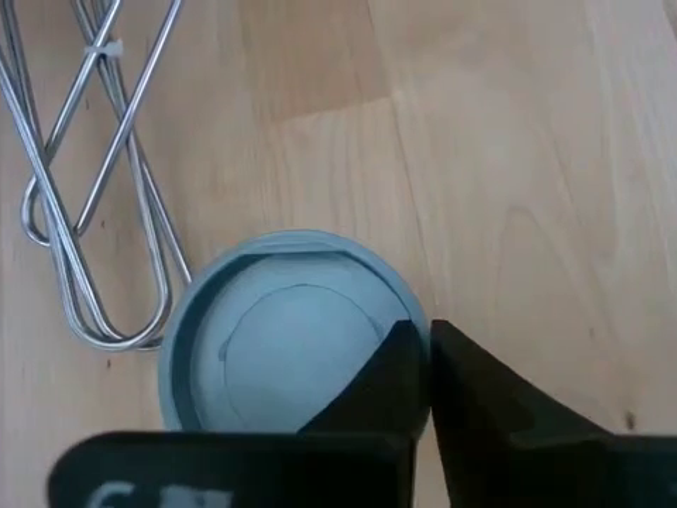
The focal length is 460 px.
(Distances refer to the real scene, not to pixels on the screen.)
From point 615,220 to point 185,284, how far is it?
13.2 centimetres

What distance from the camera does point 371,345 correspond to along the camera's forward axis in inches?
4.40

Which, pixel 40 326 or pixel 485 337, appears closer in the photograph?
pixel 485 337

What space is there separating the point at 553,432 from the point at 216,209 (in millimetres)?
124

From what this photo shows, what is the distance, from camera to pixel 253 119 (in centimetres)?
15.8

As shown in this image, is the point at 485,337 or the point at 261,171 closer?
the point at 485,337

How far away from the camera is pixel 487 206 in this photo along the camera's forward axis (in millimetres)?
137

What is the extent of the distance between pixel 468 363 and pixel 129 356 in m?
0.11

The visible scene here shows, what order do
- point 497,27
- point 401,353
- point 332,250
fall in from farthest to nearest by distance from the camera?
point 497,27
point 332,250
point 401,353

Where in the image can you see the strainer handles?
(92, 168)

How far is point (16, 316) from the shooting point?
0.518ft

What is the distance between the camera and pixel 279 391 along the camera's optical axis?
0.374 ft

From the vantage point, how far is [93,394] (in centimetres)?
14.7

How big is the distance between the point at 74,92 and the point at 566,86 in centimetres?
15.6

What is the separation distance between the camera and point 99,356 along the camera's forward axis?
5.90 inches

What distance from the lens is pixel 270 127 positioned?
0.16m

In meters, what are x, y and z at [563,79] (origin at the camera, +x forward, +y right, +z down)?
(0.142, 0.073, -0.056)

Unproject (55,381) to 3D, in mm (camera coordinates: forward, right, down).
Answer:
(151, -89, 40)
